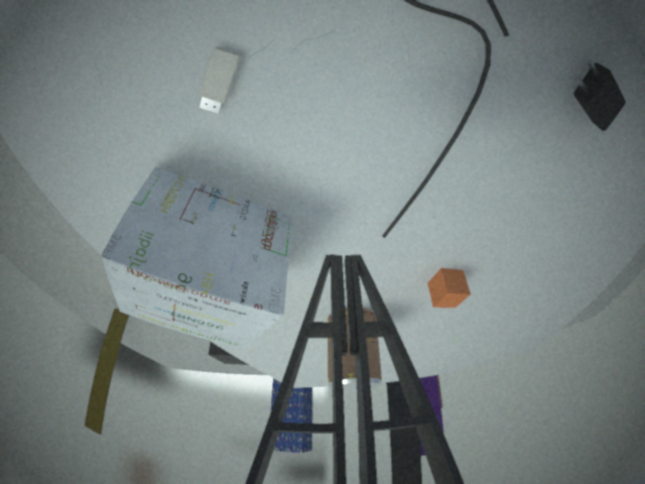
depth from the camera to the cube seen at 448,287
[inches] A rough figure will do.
11 in
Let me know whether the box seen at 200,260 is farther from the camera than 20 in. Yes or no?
no
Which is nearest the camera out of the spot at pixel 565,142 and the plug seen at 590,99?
the plug seen at 590,99
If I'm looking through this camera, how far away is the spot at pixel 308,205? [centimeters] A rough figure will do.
23 cm
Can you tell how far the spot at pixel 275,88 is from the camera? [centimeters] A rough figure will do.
15 cm
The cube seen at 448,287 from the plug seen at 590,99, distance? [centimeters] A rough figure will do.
24 cm
